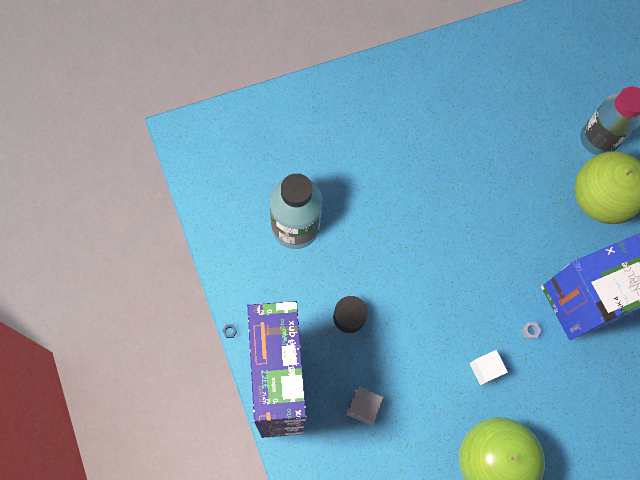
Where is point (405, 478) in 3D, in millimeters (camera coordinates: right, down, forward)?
(84, 234, 739)

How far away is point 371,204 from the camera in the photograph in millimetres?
829

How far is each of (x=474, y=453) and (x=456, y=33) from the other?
0.492m

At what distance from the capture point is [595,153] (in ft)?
2.812

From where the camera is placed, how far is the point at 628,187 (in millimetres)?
771

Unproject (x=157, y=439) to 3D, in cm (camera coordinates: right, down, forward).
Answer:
(-33.8, 41.5, 156.5)

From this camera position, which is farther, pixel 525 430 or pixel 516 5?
pixel 516 5

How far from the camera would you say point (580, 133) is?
867 mm

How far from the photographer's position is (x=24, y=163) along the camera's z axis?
1.748m

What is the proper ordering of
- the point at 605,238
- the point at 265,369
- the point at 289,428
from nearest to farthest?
the point at 265,369
the point at 289,428
the point at 605,238

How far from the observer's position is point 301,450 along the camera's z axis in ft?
2.440

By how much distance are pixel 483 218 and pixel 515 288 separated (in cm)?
8.4

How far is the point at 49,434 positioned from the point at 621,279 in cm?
107.5

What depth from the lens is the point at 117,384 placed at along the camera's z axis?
1.598 m

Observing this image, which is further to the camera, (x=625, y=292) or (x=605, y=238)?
(x=605, y=238)

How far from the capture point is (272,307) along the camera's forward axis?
60.0cm

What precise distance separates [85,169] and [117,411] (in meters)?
0.563
